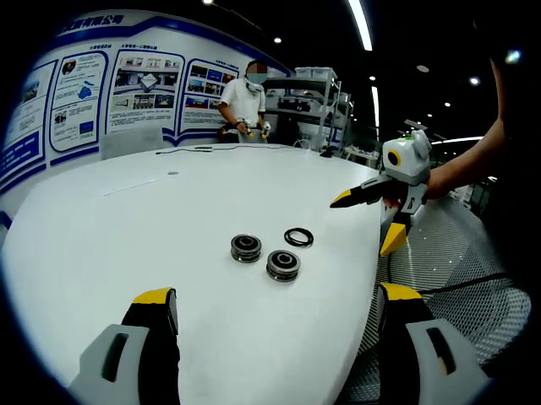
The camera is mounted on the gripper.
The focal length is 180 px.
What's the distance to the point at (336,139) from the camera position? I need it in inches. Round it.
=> I'd say 140 inches.
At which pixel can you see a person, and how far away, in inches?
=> (246,96), 56 inches
